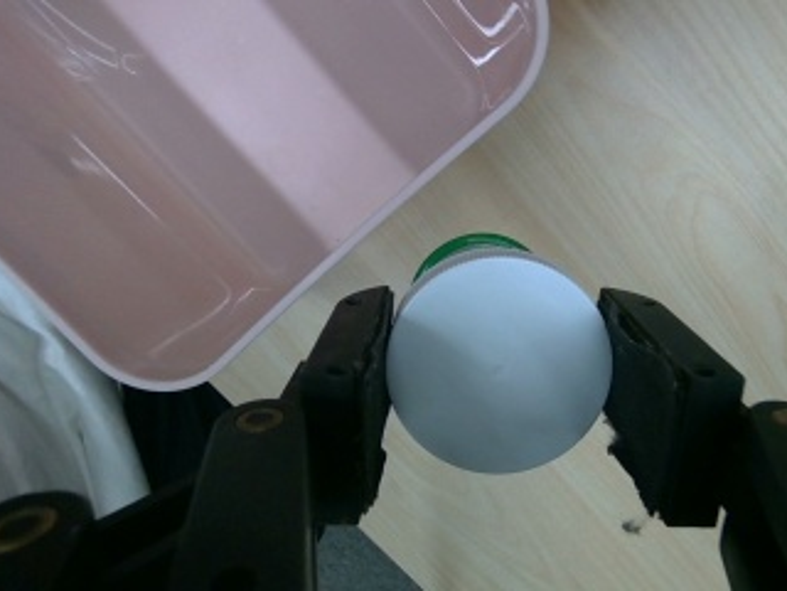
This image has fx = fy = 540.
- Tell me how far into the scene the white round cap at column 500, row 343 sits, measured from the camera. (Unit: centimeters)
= 8.9
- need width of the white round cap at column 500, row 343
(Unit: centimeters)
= 3.7
